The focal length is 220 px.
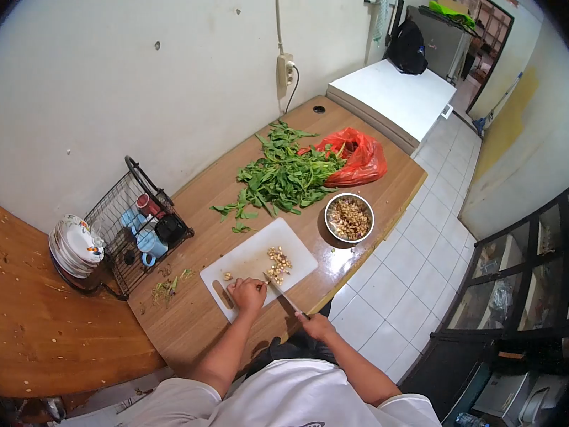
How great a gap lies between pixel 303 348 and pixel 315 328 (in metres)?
0.138

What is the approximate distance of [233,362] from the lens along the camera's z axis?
41.9 centimetres

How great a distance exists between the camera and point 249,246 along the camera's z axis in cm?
76.5

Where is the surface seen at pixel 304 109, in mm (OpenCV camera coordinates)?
(112, -554, 1068)

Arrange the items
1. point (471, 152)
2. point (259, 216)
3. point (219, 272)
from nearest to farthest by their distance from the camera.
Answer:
1. point (219, 272)
2. point (259, 216)
3. point (471, 152)

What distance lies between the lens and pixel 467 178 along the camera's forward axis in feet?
5.863

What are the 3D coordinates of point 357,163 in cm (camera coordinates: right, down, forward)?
(28.5, -19.4, 80.4)

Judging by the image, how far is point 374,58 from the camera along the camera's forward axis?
3.935ft

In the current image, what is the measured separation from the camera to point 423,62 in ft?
3.557

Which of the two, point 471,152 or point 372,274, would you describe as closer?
point 372,274

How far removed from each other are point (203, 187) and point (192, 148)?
175 mm

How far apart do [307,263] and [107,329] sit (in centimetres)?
74.5

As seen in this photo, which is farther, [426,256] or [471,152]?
[471,152]

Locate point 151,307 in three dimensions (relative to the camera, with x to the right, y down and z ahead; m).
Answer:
(-0.504, 0.356, 0.662)

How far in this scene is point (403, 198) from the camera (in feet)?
2.747

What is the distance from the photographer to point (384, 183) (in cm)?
85.1

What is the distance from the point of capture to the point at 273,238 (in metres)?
0.776

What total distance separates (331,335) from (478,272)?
5.371 ft

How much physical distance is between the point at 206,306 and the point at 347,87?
4.037 ft

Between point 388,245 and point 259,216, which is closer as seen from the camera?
point 259,216

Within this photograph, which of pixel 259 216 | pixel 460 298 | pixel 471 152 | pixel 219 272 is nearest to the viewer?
pixel 219 272

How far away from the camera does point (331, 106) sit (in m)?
1.057

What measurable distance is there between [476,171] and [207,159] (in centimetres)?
277.3
